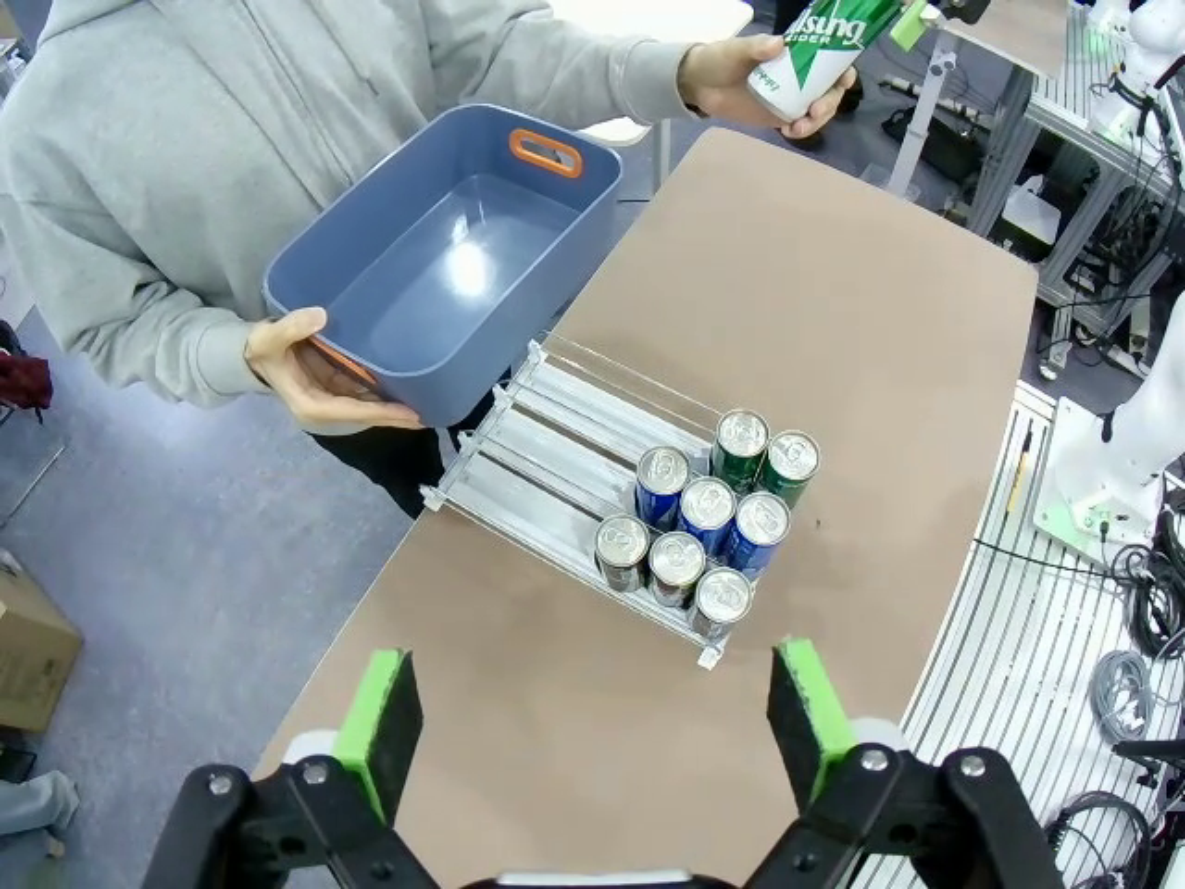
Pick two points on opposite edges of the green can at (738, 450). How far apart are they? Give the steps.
True size ≈ 5.0 cm
Edges: (713, 444), (763, 456)
Size in the image = √((763 - 713)² + (456 - 444)²) = 51 px
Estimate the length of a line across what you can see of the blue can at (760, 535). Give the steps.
True size ≈ 4.6 cm
Edges: (734, 523), (779, 545)
Size in the image = √((779 - 734)² + (545 - 523)²) = 50 px
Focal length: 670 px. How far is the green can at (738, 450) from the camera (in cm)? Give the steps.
Distance = focal length × true size / size in the image = 670 × 5.0 / 51 = 65.7 cm
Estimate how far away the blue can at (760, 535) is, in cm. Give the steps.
Distance = focal length × true size / size in the image = 670 × 4.6 / 50 = 61.6 cm
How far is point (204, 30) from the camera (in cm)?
40.9
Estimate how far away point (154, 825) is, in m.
1.36
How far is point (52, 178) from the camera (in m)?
0.39
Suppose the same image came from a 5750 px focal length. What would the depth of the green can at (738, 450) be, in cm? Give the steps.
Distance = focal length × true size / size in the image = 5750 × 5.0 / 51 = 563.7 cm
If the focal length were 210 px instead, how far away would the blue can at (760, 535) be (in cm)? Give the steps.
Distance = focal length × true size / size in the image = 210 × 4.6 / 50 = 19.3 cm
